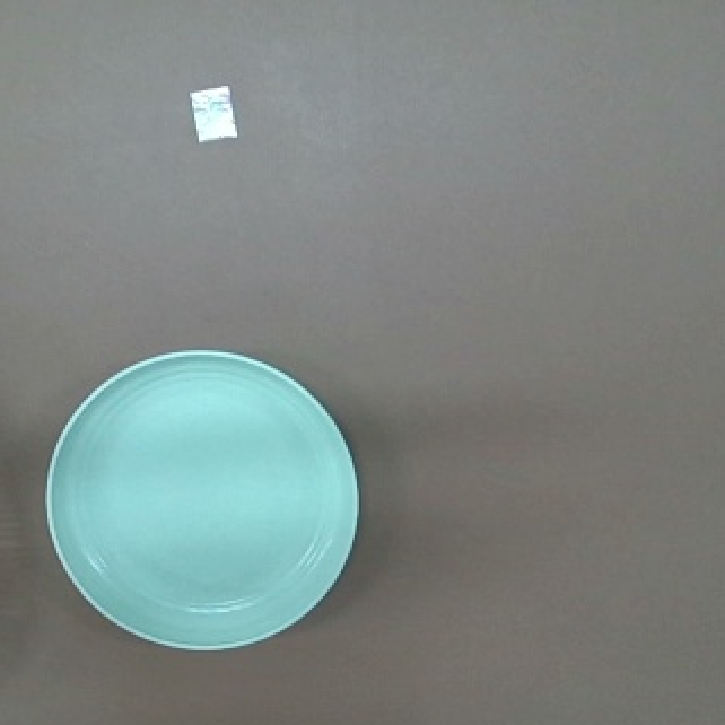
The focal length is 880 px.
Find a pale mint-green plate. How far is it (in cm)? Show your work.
Pixel: (202, 473)
Edge pixels: (48, 500), (357, 500)
Apparent size = 357 - 48 = 309 px
True size ≈ 19.7 cm
Distance from the camera = focal length · true size / apparent size = 880 · 19.7 / 309 = 56.1 cm
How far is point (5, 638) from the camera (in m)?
0.601
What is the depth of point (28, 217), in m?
0.543
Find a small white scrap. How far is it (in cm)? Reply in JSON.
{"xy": [213, 105], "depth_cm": 53.0}
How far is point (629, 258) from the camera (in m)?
0.551
